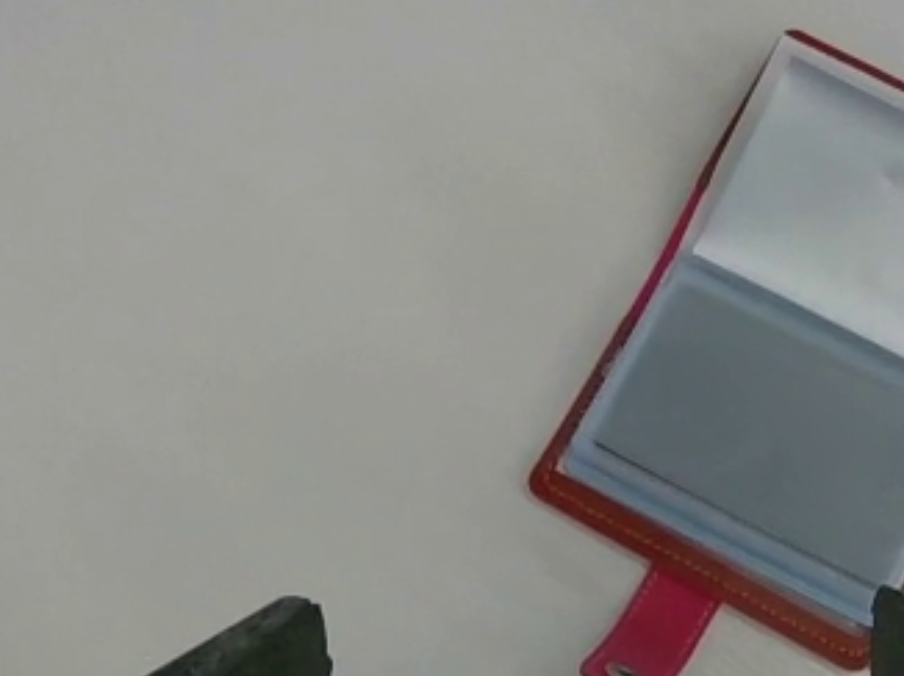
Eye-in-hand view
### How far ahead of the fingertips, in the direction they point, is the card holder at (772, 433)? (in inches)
Approximately 4.6 inches.

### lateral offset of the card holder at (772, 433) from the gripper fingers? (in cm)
Right 4.8 centimetres.

